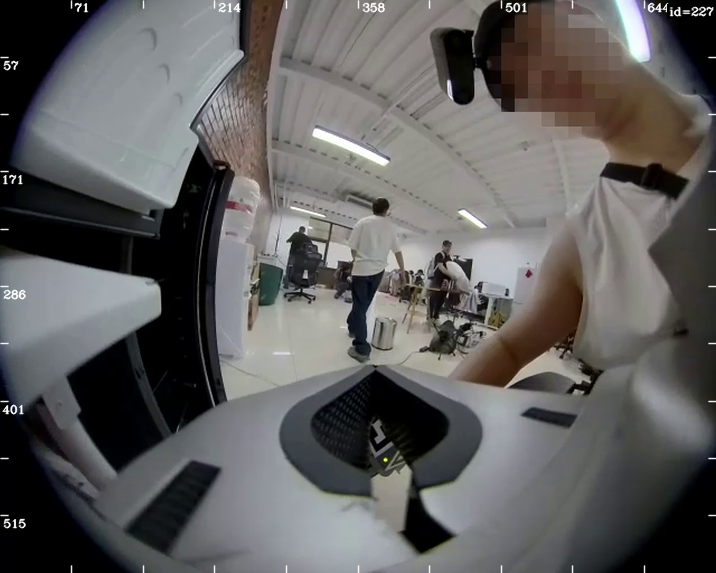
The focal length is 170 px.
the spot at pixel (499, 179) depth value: 8.0 feet.
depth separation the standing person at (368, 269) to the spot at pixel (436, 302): 4.7 feet.
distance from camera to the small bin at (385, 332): 5.8 feet.
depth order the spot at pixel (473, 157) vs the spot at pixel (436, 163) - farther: The spot at pixel (436, 163).
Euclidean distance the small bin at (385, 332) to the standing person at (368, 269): 2.3 feet.
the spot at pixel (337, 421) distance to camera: 0.2 feet.
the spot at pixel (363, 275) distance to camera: 5.4 feet.
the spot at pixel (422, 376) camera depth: 0.3 feet.
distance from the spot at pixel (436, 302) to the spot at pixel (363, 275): 6.7 feet.
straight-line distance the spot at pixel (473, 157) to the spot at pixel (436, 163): 2.1 feet.
